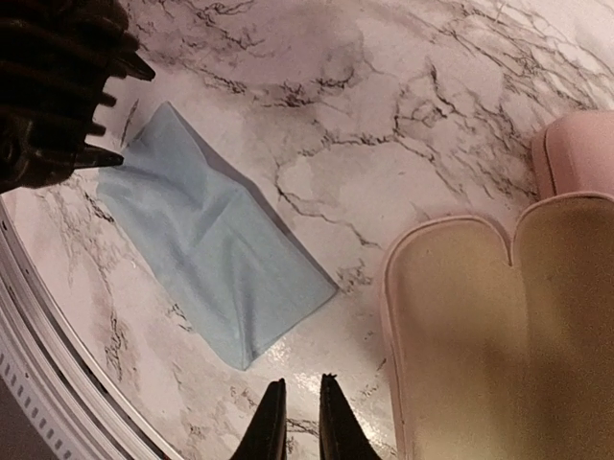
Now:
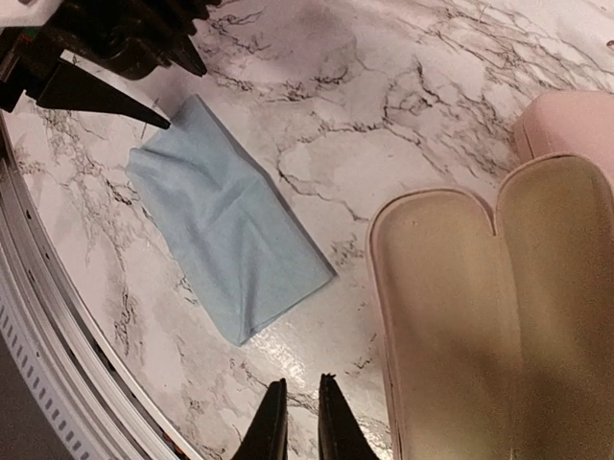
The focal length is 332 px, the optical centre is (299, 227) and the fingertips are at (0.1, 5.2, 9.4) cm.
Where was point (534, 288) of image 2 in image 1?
[547, 317]
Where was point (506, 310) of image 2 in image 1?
[518, 336]
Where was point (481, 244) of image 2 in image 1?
[496, 274]
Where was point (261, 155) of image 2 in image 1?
[258, 169]
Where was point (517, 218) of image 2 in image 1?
[536, 251]
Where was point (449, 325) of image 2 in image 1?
[460, 353]
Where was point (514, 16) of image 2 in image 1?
[532, 17]
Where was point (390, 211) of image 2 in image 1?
[408, 243]
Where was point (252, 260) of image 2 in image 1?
[246, 280]
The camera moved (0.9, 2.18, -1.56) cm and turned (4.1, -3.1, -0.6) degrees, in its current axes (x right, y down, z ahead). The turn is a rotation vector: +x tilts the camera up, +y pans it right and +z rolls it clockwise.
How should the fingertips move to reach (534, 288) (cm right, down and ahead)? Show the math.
Match in image 1: (547, 317)
Lens distortion: too large to triangulate
Estimated depth ≈ 11.2 cm
Right of the camera ≈ 9.8 cm
Down from the camera ≈ 2.5 cm
From the fingertips = (right, down, depth) - fingertips = (9.8, 2.5, 11.2) - (0.1, 5.2, 9.4) = (9.7, -2.7, 1.8) cm
Between the fingers? no
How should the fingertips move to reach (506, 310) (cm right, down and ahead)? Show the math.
Match in image 1: (518, 336)
Lens distortion: too large to triangulate
Estimated depth ≈ 12.6 cm
Right of the camera ≈ 9.3 cm
Down from the camera ≈ 3.7 cm
From the fingertips = (right, down, depth) - fingertips = (9.3, 3.7, 12.6) - (0.1, 5.2, 9.4) = (9.2, -1.5, 3.2) cm
Between the fingers? no
